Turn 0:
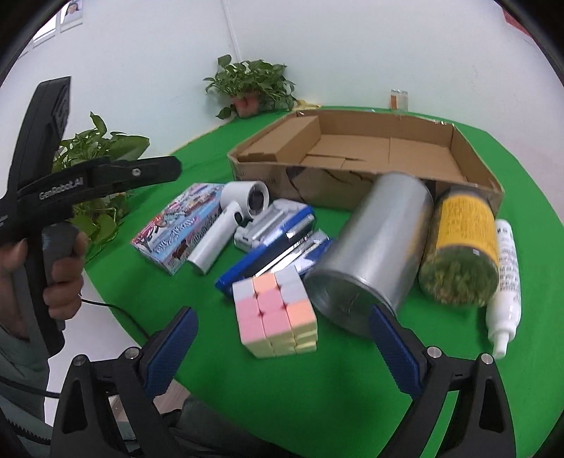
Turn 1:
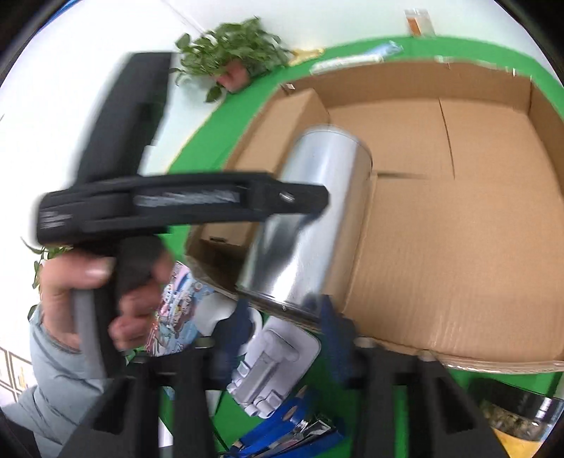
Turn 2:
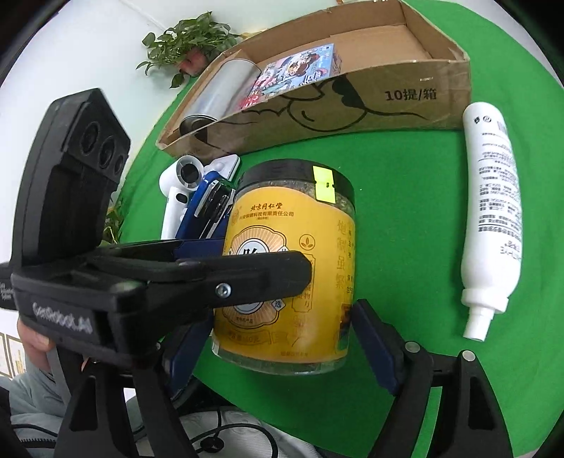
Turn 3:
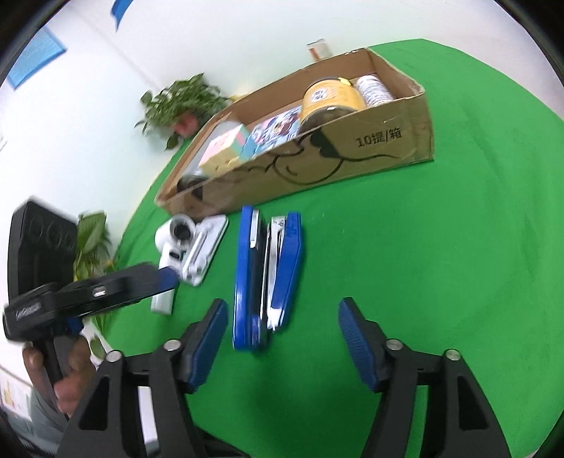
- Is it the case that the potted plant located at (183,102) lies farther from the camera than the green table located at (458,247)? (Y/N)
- Y
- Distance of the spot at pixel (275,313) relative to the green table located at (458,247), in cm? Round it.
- approx. 16 cm
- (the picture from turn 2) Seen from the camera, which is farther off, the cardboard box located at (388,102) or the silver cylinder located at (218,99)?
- the silver cylinder
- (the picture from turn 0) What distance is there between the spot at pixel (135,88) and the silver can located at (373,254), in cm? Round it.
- approx. 112 cm
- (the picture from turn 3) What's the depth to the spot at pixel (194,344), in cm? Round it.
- approx. 7 cm
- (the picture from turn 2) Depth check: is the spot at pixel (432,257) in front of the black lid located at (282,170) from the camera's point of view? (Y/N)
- N
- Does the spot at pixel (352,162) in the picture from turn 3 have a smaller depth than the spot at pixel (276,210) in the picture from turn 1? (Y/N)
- N
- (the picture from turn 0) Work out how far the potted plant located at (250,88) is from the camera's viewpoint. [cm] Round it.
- approx. 101 cm
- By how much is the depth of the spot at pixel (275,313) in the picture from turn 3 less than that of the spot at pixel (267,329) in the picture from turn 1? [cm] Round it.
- 6 cm
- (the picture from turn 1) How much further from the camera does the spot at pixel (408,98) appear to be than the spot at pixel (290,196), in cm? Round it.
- approx. 14 cm
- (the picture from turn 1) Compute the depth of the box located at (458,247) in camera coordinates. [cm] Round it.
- approx. 17 cm
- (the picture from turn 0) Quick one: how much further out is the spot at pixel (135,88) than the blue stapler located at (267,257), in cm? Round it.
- approx. 37 cm
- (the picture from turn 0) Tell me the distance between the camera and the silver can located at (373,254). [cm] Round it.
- approx. 17 cm
